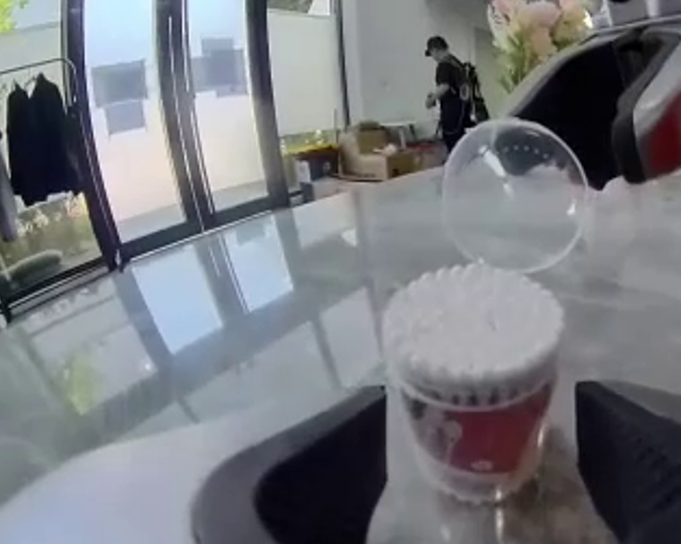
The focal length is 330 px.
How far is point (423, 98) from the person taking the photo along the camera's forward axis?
3.503 m

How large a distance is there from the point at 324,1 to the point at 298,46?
0.563 m

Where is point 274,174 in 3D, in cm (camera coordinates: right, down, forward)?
(-61.8, -85.3, 298.1)

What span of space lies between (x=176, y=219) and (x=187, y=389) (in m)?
2.699

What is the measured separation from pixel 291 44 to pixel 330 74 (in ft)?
1.622

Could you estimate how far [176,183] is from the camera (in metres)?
2.569

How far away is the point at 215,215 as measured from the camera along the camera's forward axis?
280.1cm

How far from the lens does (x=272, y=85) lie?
105.54 inches

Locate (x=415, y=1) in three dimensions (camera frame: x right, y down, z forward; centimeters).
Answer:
(61.3, -302.8, 292.4)

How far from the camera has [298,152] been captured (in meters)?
2.967

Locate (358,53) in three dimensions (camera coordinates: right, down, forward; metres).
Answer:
(0.052, -2.088, 2.818)

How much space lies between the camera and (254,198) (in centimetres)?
296.6

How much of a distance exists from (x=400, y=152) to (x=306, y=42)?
1.388 metres

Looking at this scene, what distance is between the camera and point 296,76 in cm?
280.5

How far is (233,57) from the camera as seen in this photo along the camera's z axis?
244.0 cm

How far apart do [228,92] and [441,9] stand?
9.037 ft

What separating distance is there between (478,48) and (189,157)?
3969mm

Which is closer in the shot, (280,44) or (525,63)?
(525,63)

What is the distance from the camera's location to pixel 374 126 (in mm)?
2916
